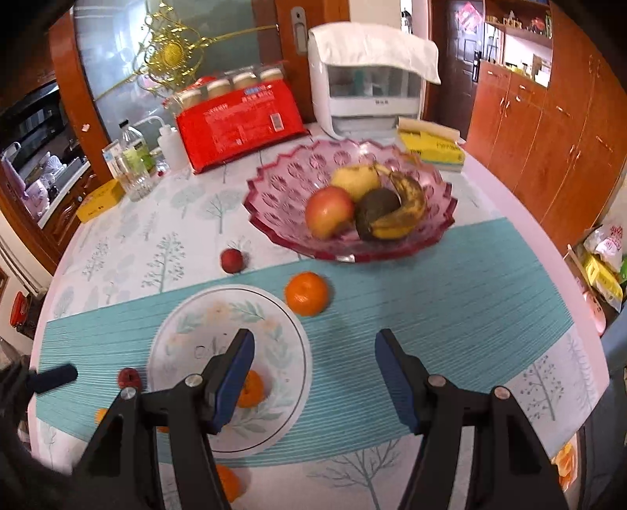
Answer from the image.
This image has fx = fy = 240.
> Camera distance of point (297,309)? Report lengths in m. No need to be exact.
0.24 m.
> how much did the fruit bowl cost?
can't tell from the photo
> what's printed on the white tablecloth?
tree and leafy branch shapes
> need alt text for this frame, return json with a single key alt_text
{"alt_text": "Wide-angle view of a dining table with a fruit bowl, a plate and loose fruit, with dark gripper fingers in the foreground"}
> Is point (196,345) further back in the scene than the pink bowl seen at (281,183)? Write 1 for yes and 0 for no.
0
> the depth at point (400,271)? Report lengths in m. No need to be exact.
0.28 m.
